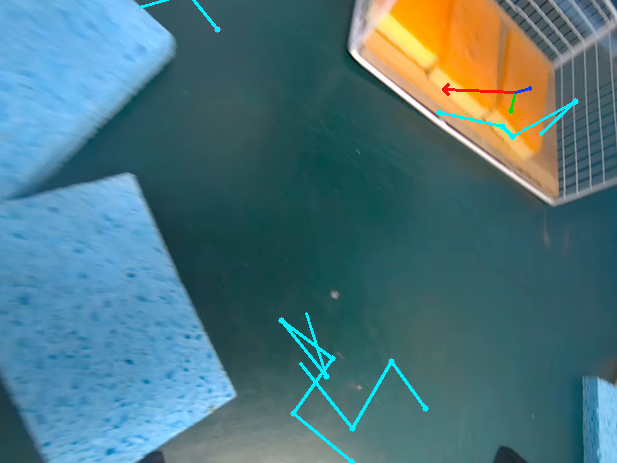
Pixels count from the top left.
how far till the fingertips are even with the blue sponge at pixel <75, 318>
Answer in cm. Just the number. 5.3
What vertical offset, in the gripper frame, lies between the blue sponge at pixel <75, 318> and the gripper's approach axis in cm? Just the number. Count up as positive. 0.5
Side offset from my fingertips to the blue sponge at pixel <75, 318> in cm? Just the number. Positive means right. -11.2
